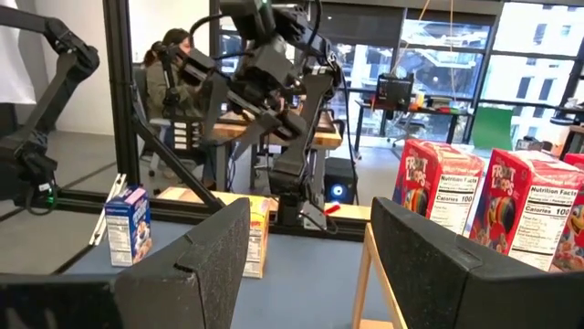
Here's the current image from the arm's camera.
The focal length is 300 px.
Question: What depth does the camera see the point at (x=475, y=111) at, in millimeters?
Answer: The depth is 3896 mm.

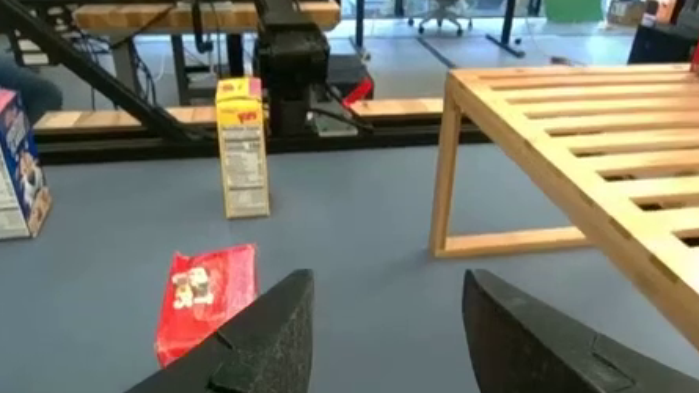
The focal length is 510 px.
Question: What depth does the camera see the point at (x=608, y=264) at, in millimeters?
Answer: The depth is 466 mm.

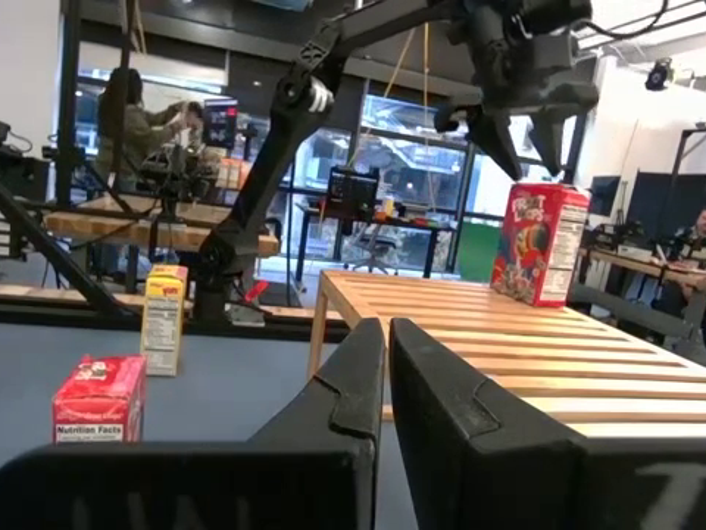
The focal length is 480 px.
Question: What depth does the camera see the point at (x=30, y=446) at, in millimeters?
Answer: The depth is 420 mm.

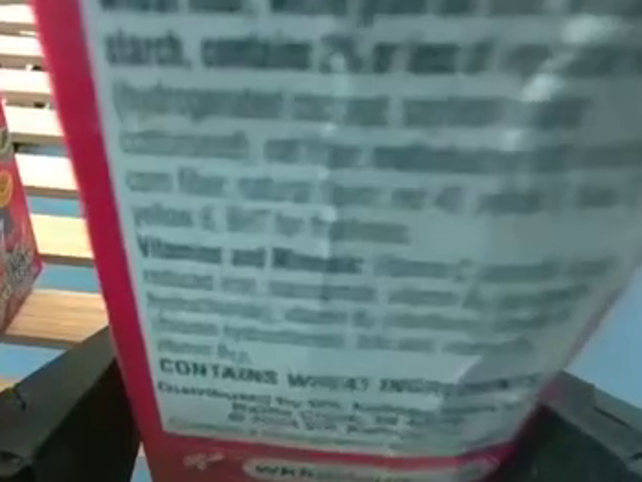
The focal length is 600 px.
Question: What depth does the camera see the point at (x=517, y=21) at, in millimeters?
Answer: The depth is 36 mm.

